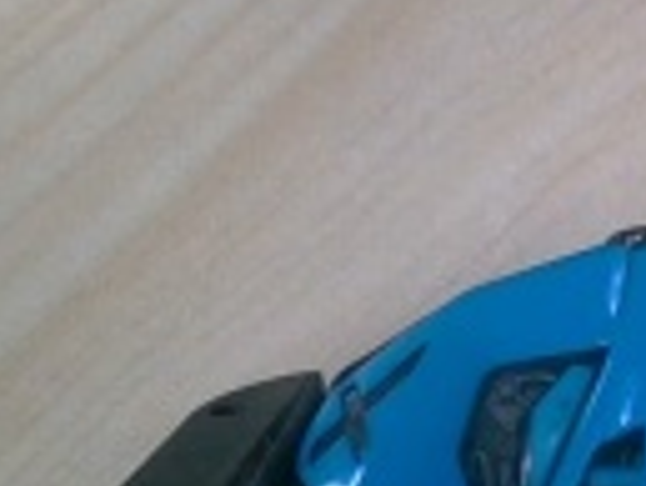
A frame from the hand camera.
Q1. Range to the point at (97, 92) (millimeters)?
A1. 134 millimeters

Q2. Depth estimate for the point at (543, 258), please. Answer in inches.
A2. 4.6 inches

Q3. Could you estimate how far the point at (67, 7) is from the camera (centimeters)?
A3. 13.9 centimeters

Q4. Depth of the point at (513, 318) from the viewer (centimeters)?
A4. 8.4 centimeters

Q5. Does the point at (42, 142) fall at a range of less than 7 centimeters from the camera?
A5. no

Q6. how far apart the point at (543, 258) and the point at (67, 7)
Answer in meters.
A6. 0.063 meters

